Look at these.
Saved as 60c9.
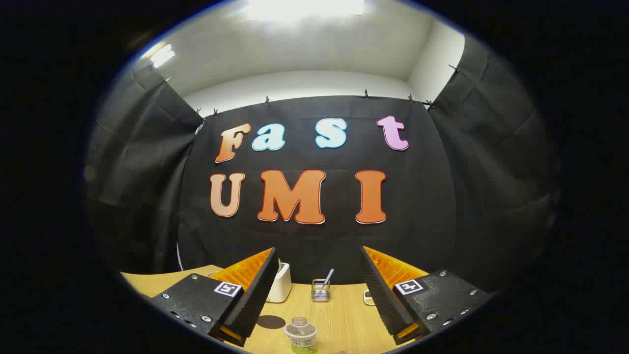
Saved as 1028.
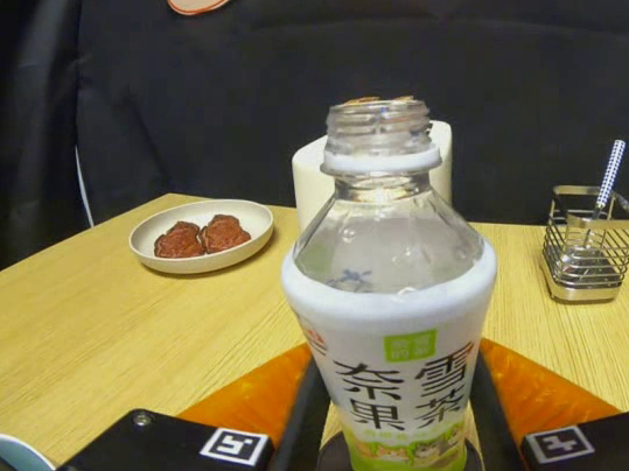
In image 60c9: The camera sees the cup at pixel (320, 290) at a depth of 50.0 cm.
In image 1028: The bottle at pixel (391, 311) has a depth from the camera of 8.3 cm.
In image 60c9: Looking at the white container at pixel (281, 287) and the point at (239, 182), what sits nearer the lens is the white container at pixel (281, 287).
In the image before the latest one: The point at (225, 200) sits 88.0 cm from the camera.
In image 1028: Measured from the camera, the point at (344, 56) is 49.2 cm away.
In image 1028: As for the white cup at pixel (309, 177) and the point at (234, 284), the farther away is the point at (234, 284).
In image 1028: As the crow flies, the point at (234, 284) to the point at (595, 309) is 34.4 cm.
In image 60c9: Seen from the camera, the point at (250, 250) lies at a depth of 75.5 cm.
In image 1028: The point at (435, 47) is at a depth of 42.4 cm.
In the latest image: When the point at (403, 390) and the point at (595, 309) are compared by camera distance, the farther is the point at (595, 309).
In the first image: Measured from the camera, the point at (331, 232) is 72.8 cm away.
